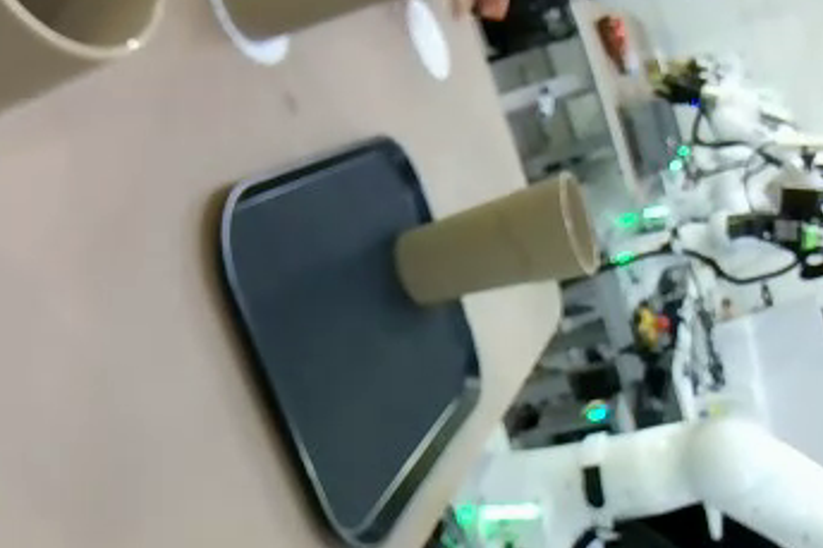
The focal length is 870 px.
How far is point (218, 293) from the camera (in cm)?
51.3
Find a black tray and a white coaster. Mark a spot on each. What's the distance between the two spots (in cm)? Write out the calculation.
Black tray: at (369, 372), depth ~ 66.7 cm
White coaster: at (269, 53), depth ~ 61.6 cm
Gap across the image ~ 25.0 cm
Depth gap = 66.7 - 61.6 = 5.1 cm
Total distance = sqrt(gap across the image**2 + depth gap**2) = sqrt(25.0**2 + 5.1**2) = 25.5 cm
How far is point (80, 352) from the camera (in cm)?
40.0
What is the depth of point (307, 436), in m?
0.564
